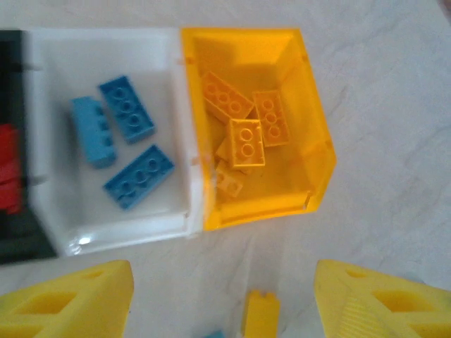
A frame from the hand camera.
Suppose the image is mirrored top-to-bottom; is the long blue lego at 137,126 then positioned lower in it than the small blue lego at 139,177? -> yes
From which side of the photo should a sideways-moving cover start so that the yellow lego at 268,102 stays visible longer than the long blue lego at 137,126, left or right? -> left
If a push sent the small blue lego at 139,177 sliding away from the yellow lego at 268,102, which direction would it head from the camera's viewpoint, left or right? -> left
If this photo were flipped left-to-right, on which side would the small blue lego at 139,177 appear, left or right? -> right
